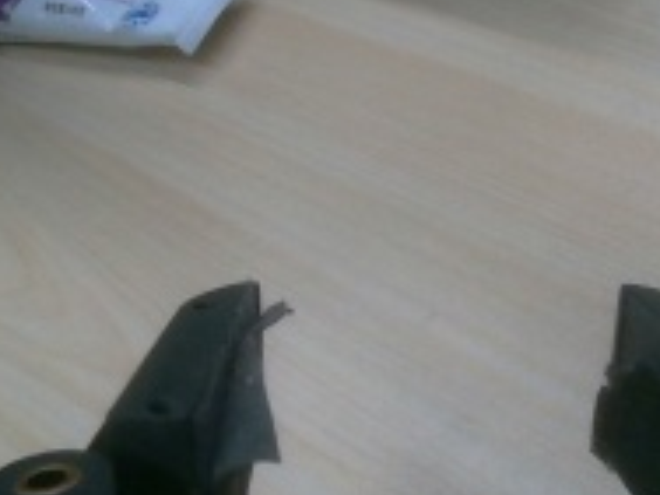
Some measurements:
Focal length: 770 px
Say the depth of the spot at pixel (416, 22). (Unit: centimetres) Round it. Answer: Approximately 25 centimetres.
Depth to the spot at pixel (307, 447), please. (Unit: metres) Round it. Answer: Approximately 0.16 metres.
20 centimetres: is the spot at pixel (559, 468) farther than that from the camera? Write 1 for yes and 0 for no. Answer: 0
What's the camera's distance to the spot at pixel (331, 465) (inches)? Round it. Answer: Approximately 6 inches.
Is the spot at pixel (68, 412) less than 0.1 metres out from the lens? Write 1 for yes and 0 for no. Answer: 0
